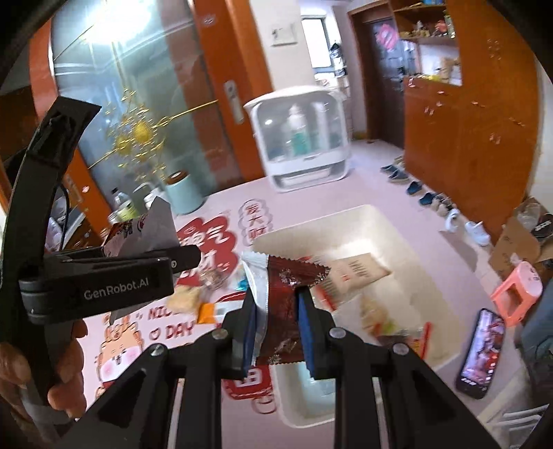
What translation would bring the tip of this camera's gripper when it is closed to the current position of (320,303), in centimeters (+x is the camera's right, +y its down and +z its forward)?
(6.3, 6.2, 17.2)

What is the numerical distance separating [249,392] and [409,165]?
2359mm

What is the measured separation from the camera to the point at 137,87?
475mm

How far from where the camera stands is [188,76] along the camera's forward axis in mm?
514

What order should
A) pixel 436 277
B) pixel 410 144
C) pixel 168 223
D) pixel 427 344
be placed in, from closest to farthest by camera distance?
pixel 168 223 < pixel 427 344 < pixel 436 277 < pixel 410 144

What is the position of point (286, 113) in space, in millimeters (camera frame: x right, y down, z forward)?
(25, -354, 527)

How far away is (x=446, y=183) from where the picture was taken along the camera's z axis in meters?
1.399

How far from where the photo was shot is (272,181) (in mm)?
618

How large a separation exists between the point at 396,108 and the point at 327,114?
2.601 metres

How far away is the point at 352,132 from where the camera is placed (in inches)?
113.26

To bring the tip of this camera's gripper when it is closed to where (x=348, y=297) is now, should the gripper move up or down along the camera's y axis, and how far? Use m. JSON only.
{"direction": "down", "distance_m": 0.053}

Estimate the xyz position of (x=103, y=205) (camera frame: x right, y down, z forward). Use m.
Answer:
(-0.749, -0.138, 0.676)

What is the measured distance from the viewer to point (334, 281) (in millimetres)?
313

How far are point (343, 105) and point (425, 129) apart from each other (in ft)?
5.267

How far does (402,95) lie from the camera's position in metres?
1.881

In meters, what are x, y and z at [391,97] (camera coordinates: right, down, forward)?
(1.564, -1.908, 2.102)

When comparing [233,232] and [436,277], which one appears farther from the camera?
[233,232]

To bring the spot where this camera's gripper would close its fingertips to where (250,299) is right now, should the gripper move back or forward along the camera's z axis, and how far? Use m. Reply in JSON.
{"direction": "back", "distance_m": 0.024}

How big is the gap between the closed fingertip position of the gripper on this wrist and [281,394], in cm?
15.0

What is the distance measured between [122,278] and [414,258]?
1.121 ft

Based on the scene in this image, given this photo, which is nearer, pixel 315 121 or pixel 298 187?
pixel 315 121

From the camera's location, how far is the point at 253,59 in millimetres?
495

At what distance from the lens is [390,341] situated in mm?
238

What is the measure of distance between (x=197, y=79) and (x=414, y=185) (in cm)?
198.1

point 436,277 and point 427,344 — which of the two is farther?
point 436,277

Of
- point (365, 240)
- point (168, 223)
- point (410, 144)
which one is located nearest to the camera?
point (168, 223)

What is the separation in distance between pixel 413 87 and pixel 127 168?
87.13 inches
